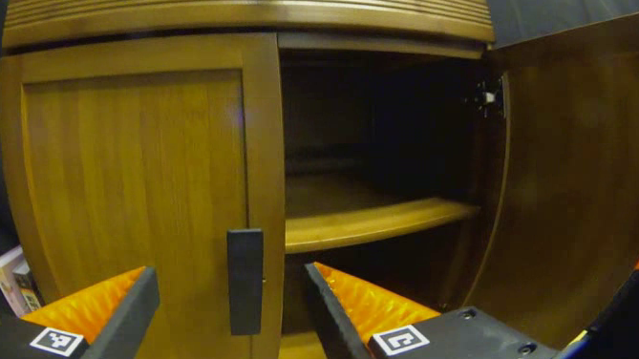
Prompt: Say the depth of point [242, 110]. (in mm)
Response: 231

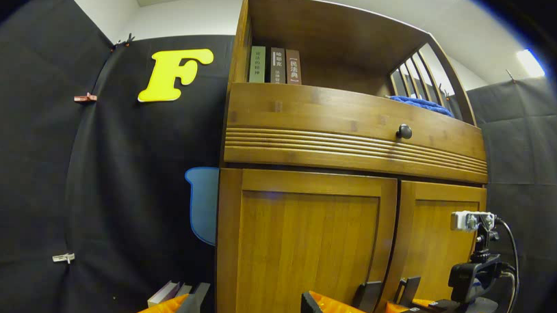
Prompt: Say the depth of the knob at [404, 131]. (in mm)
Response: 302

